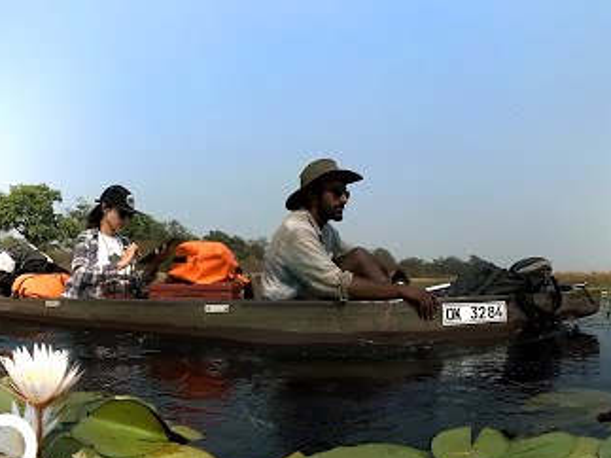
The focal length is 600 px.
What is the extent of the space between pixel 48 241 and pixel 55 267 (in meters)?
1.41

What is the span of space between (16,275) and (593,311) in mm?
4222

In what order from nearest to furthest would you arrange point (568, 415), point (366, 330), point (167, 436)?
1. point (167, 436)
2. point (568, 415)
3. point (366, 330)

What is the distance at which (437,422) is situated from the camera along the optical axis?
2.21m

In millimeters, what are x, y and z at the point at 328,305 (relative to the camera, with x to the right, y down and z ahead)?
(114, 426, 3325)

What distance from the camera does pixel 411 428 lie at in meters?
2.13

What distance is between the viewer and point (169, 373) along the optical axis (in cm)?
303

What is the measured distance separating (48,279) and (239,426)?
2.54m

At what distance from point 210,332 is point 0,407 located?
5.44 ft

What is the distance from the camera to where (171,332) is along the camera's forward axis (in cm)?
347

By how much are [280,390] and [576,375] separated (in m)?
1.45

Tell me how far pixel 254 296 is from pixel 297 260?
0.99 meters

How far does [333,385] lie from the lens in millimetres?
2844

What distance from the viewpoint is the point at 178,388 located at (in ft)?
8.93

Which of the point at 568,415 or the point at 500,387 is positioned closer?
the point at 568,415

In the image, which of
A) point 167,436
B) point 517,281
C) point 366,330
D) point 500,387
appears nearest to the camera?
point 167,436

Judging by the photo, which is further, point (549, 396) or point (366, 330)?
point (366, 330)

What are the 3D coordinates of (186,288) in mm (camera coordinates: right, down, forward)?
(-739, 368, 3608)

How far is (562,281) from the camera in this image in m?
4.87

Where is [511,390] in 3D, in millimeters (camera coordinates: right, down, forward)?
(889, 715, 2734)

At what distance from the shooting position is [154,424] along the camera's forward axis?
66.7 inches

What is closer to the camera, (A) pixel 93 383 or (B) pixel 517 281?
(A) pixel 93 383

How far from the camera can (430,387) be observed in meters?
2.79
